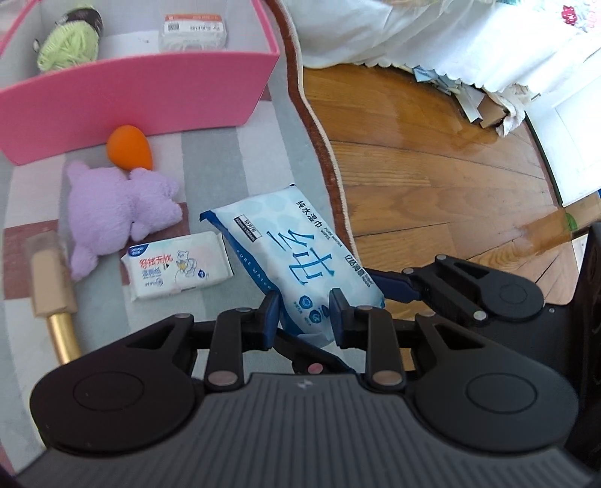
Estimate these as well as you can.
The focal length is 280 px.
Prompt: Checking: how far is the lilac plush toy seen at column 120, row 210 from point column 395, row 143? Measure in mm.
Response: 381 mm

Prompt: Give a pixel on the pink rectangular storage box, and its distance along the optical axis in mm.
Response: column 150, row 94, 182 mm

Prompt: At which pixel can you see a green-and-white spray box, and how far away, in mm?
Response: I'd need a view that shows the green-and-white spray box, and this one doesn't.

Prompt: Where in the image do you see the orange teardrop-shaped sponge, and how far from the camera (in mm)?
Response: column 129, row 148, 197 mm

